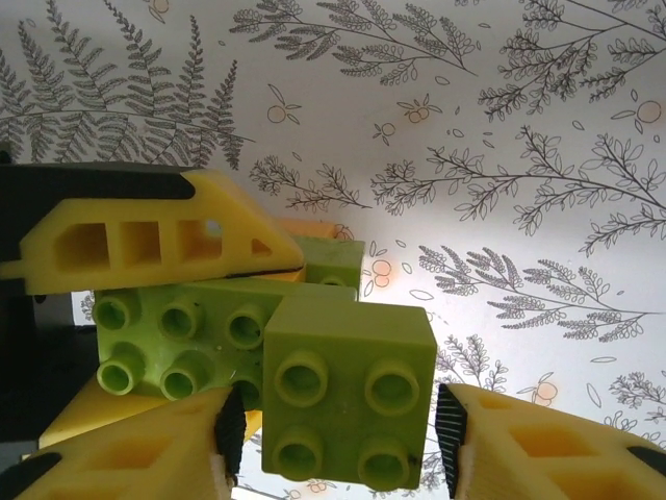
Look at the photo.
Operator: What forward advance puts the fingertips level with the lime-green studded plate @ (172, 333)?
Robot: 0.8 centimetres.
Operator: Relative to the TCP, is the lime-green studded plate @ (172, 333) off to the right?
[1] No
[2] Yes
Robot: [1]
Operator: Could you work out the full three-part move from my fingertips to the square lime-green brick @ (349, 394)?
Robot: Right by 0.1 centimetres, up by 1.4 centimetres and back by 1.1 centimetres.
